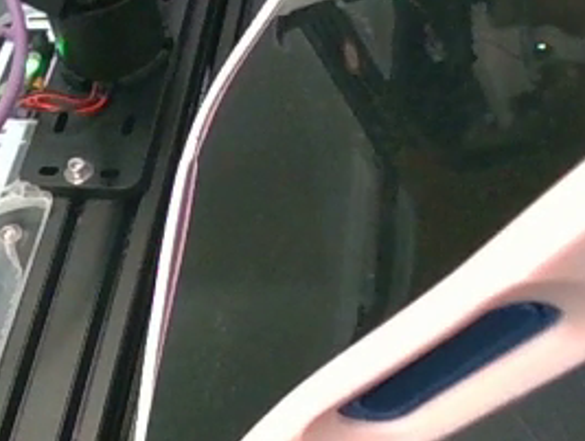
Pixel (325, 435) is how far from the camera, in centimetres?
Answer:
6.3 cm
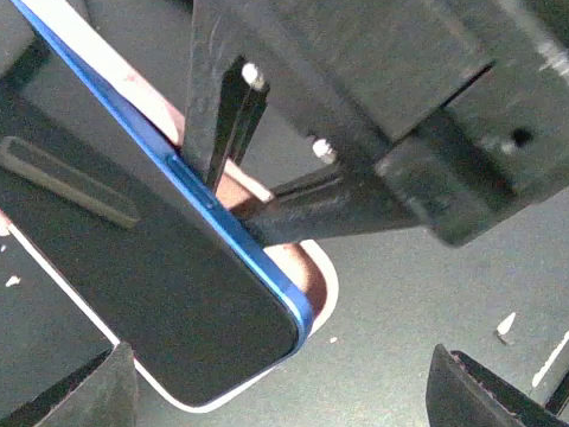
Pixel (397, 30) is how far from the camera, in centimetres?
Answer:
6.2 cm
